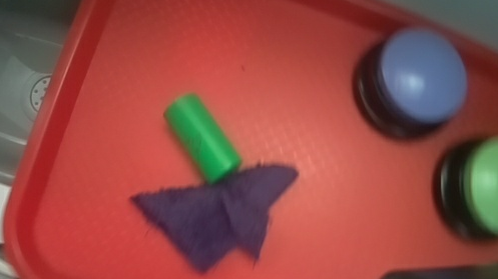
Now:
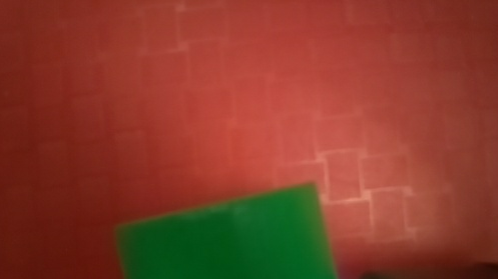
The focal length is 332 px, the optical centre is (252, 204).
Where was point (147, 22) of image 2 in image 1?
[144, 85]
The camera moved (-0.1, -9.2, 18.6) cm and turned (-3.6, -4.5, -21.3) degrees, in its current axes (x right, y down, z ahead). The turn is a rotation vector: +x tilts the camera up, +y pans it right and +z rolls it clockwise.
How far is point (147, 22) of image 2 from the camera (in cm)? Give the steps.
Same point in image 1: (144, 85)
Lens distortion: too large to triangulate
Depth ~ 6.3 cm
